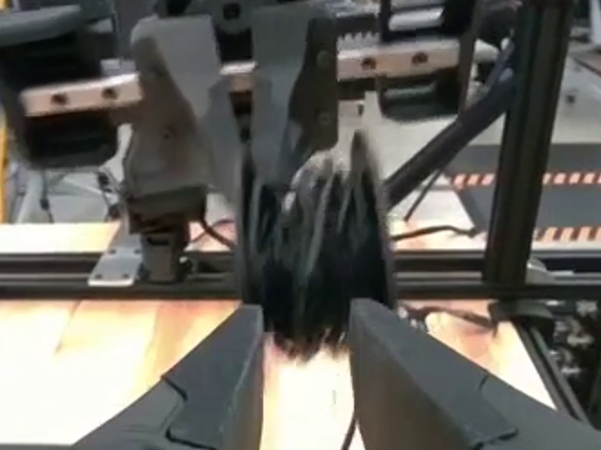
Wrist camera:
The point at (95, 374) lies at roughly 55.5 centimetres from the camera.
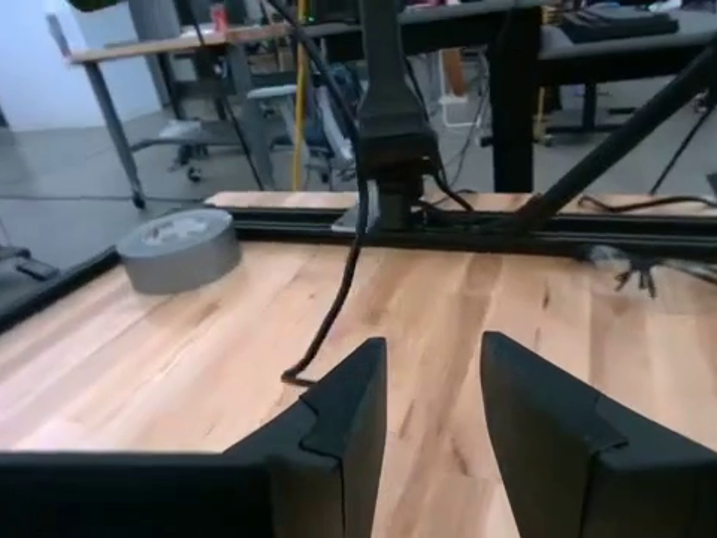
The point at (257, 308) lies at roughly 50.5 centimetres from the camera.
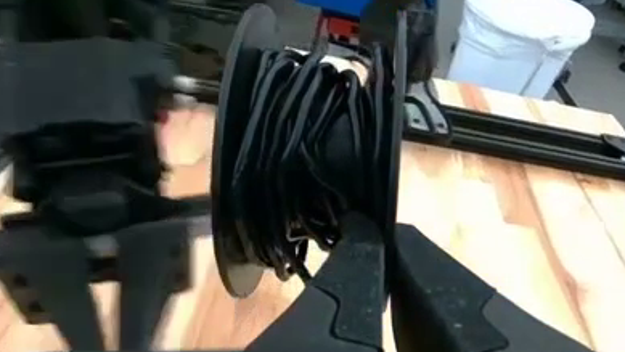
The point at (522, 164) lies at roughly 64.4 centimetres from the camera.
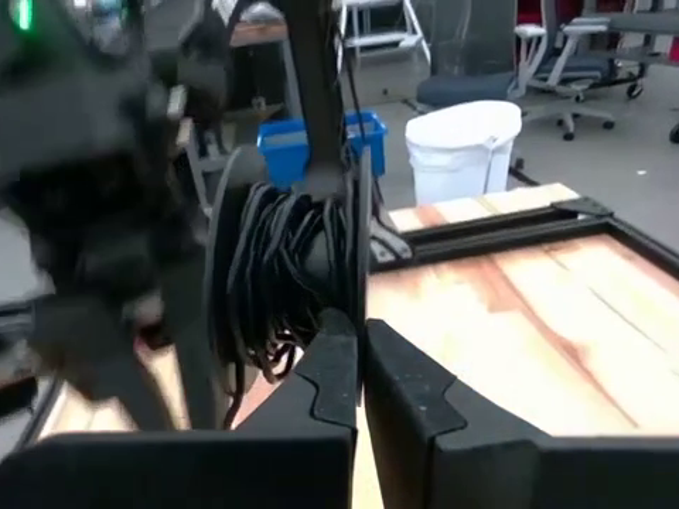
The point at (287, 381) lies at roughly 7.1 centimetres from the camera.
